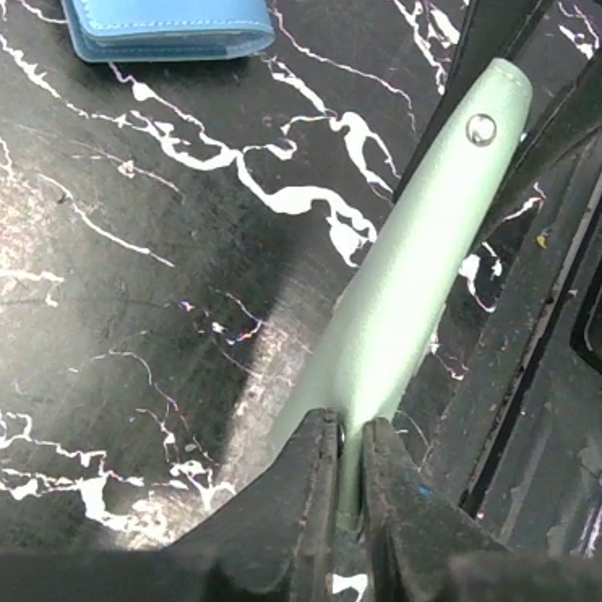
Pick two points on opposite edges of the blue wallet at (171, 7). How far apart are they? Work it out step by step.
Actual size ≈ 7.5 cm
Endpoints: (62, 7), (266, 7)
Size in pixels = 266 - 62 = 204 px
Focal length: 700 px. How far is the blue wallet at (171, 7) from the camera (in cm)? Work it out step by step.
Distance from the camera = focal length × actual size / size in pixels = 700 × 7.5 / 204 = 25.7 cm
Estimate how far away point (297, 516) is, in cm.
9.0
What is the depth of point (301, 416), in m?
0.152
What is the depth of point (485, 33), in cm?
14.9
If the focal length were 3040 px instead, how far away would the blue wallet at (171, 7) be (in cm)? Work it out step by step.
Distance from the camera = focal length × actual size / size in pixels = 3040 × 7.5 / 204 = 111.8 cm
